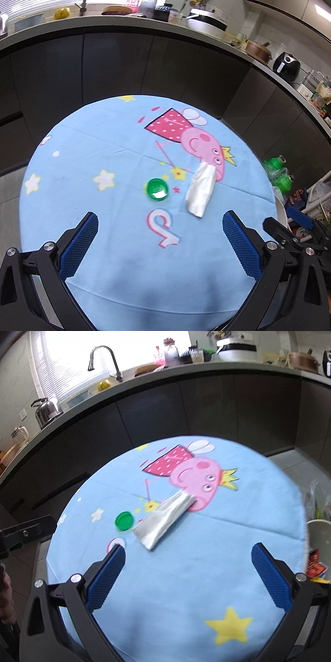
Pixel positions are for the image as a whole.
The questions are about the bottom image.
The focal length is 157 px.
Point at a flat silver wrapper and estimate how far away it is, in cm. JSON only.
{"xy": [165, 520], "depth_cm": 24.0}
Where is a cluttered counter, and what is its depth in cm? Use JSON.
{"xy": [214, 377], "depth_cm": 66.4}
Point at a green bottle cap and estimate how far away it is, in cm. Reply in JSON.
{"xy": [124, 521], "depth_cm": 27.0}
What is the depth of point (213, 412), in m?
0.823
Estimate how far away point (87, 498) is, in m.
0.349
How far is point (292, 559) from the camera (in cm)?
16.8
